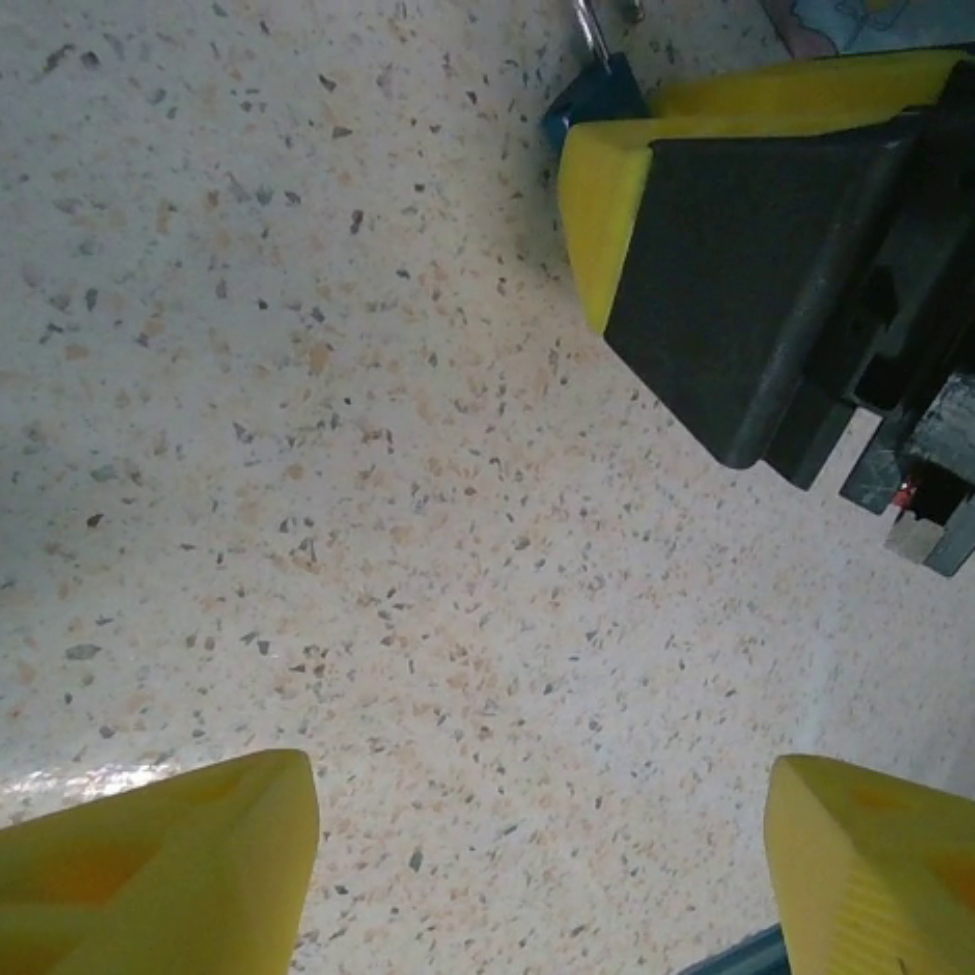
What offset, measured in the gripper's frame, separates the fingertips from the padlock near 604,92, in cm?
About 1.2 centimeters to the right, 7.2 centimeters up and 12.0 centimeters forward.
